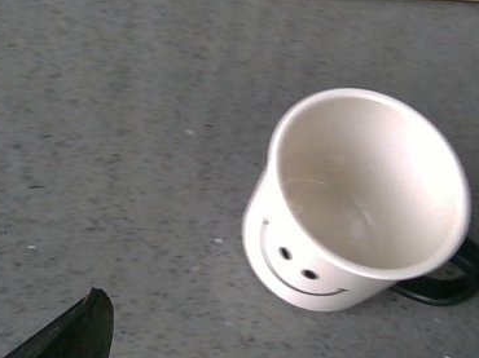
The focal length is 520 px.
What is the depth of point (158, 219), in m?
0.287
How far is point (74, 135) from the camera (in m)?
0.295
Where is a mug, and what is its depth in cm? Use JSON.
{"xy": [359, 207], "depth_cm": 31.8}
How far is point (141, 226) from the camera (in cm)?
28.3
